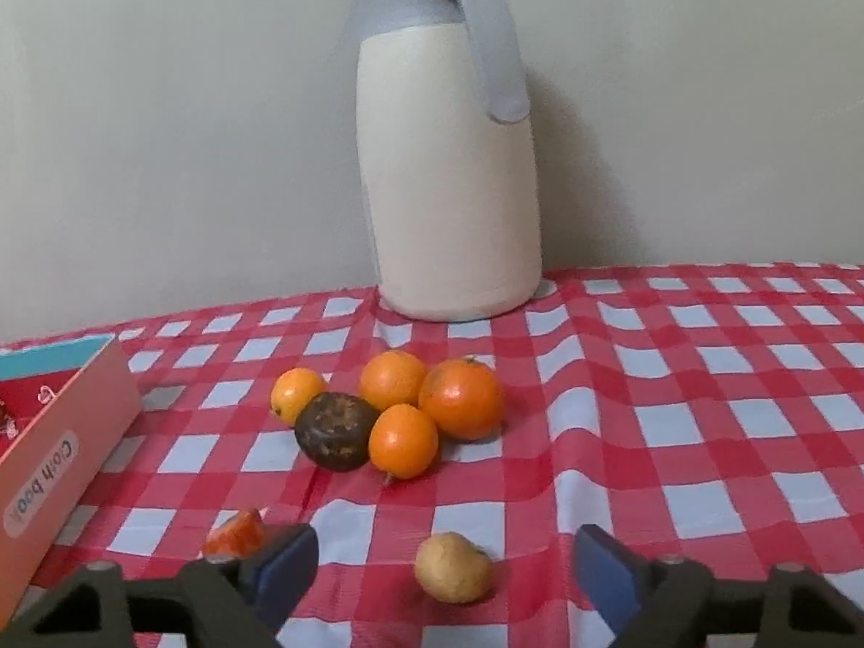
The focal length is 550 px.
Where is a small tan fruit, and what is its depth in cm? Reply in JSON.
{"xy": [454, 567], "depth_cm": 17.7}
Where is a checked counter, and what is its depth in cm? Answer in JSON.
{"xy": [754, 421], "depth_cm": 25.2}
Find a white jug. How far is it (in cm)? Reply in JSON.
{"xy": [454, 172], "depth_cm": 32.8}
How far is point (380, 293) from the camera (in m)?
0.410
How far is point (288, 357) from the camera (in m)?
0.373
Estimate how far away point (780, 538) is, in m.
0.186
